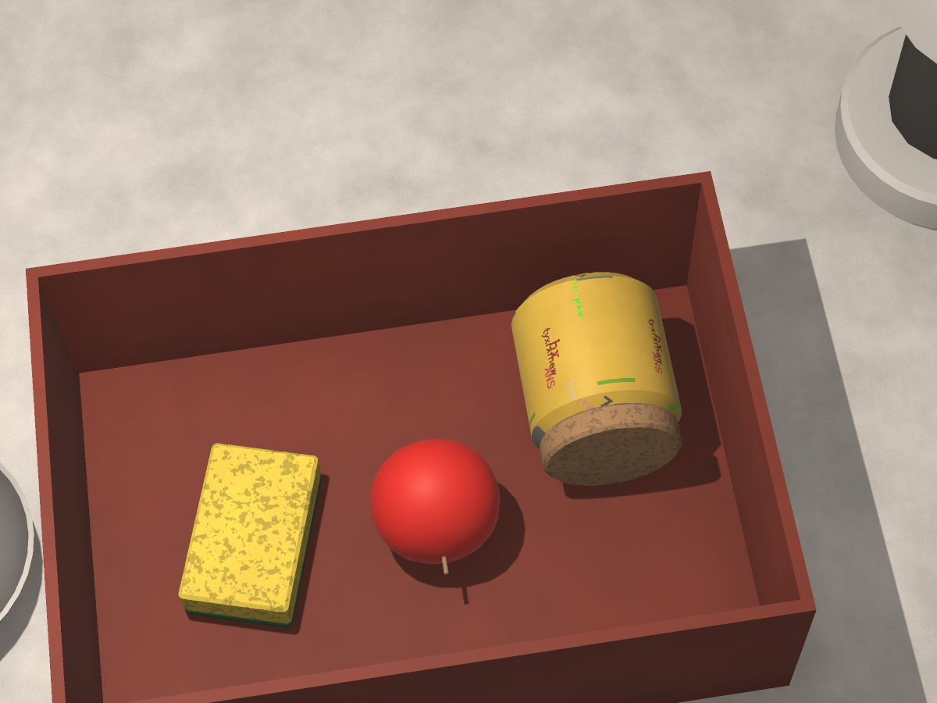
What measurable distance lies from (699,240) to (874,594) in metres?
0.222

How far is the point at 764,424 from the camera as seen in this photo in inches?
42.58

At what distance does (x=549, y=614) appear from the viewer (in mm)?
1160

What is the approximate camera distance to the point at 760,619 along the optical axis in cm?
103.4

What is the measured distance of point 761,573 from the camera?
113.9 centimetres

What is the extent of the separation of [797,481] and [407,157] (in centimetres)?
31.9

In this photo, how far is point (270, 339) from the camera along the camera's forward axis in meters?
1.235

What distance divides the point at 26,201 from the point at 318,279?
228mm

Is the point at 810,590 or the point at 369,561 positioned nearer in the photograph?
the point at 810,590

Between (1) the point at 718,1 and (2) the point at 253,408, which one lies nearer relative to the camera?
(2) the point at 253,408

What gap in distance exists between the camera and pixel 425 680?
104.0 centimetres

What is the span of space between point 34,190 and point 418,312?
0.262 m

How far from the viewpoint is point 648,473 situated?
1.198 meters

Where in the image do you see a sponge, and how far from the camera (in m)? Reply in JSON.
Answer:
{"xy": [251, 535], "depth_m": 1.156}

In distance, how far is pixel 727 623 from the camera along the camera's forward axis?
1.033 meters

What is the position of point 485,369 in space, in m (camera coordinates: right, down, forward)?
(0.010, 0.010, 1.231)

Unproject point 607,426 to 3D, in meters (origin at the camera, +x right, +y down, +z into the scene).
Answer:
(0.075, 0.040, 1.123)

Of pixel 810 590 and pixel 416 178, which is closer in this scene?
pixel 810 590
